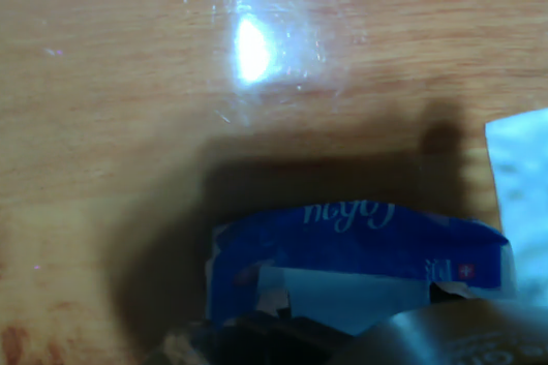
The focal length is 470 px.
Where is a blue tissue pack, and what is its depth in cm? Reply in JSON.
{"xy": [360, 237], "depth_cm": 21.3}
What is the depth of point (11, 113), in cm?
23.1
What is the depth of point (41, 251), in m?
0.243
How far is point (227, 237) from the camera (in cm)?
20.8
